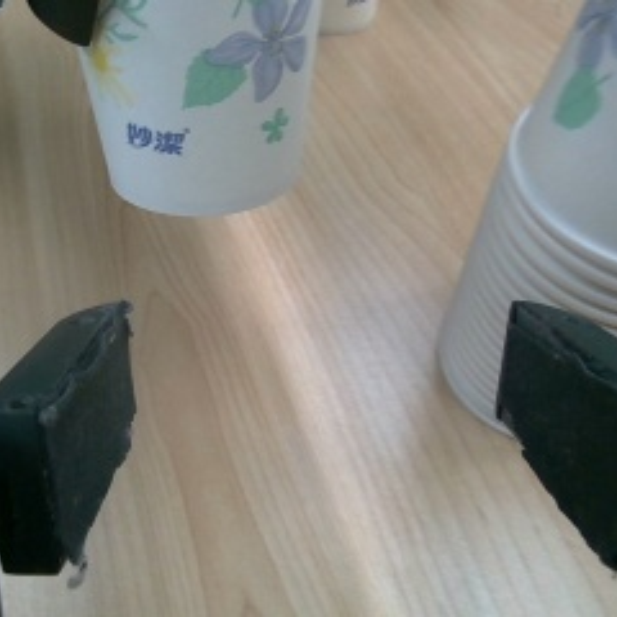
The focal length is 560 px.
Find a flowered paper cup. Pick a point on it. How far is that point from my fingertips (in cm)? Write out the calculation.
Where the fingertips would meet: pixel (315, 340), depth ≈ 11.2 cm
Flowered paper cup: pixel (199, 68), depth ≈ 11.8 cm
Forward = object depth - fingertip depth = 11.8 - 11.2 = 0.6 cm
Right of the fingertips ≈ -2.4 cm
Down from the fingertips ≈ -5.7 cm
Straight-line distance = sqrt(forward^2 + right^2 + down^2) = sqrt(0.6^2 + (-2.4)^2 + (-5.7)^2) = 6.2 cm
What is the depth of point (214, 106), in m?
0.124
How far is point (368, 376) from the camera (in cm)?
21.2
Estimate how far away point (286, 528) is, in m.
0.183
